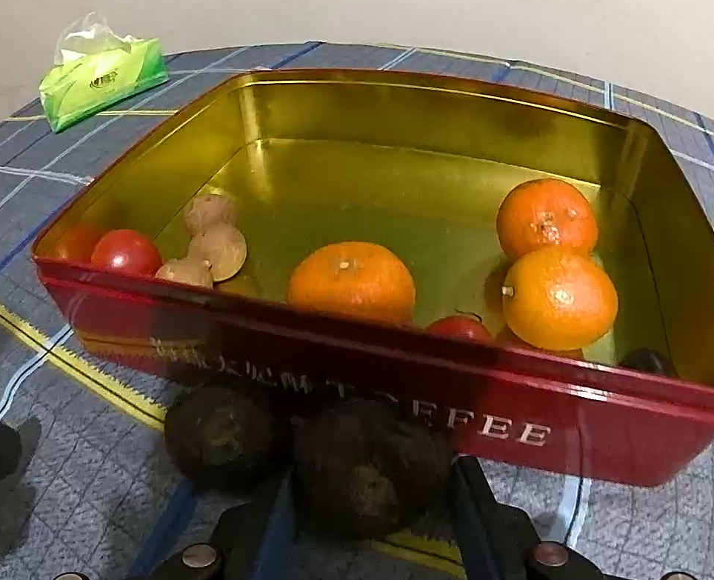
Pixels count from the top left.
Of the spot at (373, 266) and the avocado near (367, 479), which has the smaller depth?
the avocado near (367, 479)

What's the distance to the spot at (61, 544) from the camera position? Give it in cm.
11 cm

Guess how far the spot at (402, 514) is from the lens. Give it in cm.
10 cm

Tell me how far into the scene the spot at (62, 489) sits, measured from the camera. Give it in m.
0.12 m

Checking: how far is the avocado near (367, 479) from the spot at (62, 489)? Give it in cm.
11 cm

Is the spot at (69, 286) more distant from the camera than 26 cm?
no

